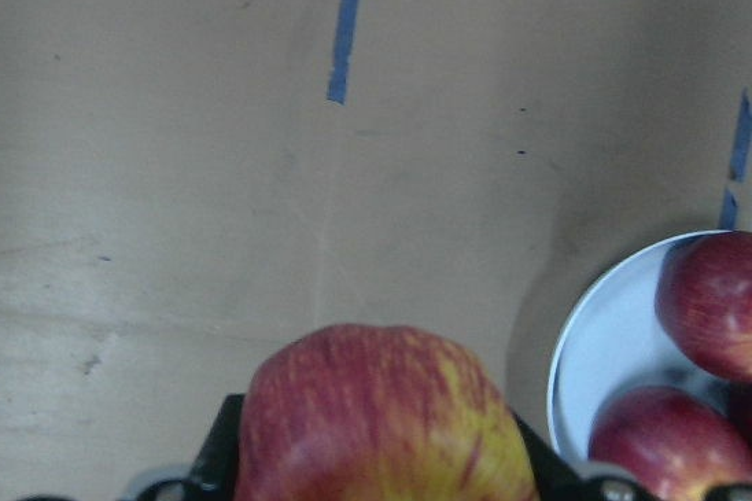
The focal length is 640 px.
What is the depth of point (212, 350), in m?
0.36
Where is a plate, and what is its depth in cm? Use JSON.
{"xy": [612, 349], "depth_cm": 36.7}
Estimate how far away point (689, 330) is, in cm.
31.6
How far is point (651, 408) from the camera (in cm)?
33.3
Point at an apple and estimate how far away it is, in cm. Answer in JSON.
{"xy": [372, 422], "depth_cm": 13.1}
